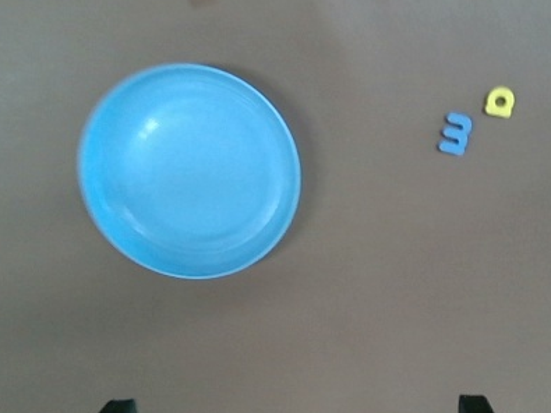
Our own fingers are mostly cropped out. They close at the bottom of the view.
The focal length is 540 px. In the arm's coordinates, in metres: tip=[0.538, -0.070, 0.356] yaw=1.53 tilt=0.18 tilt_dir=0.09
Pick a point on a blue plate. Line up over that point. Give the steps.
Blue plate: pixel (189, 161)
Where the gripper would land: (315, 168)
Offset right in the picture ≈ -0.118 m
Offset up in the picture ≈ 0.011 m
Picture right, in the arm's axes = (cos(yaw), sin(yaw)) = (cos(1.53), sin(1.53)) = (0.041, 0.999)
Picture up, in the arm's axes = (-sin(yaw), cos(yaw)) = (-0.999, 0.041)
Move = offset right × picture right + offset up × picture up = -0.118 × (0.041, 0.999) + 0.011 × (-0.999, 0.041) = (-0.016, -0.117) m
Goal = tip + move = (0.538, -0.070) + (-0.016, -0.117) = (0.522, -0.187) m
Length of the move = √((-0.016)² + (-0.117)²) = 0.118 m
Lined up to begin with (within 0.02 m)? 0.118 ≥ 0.02, so no
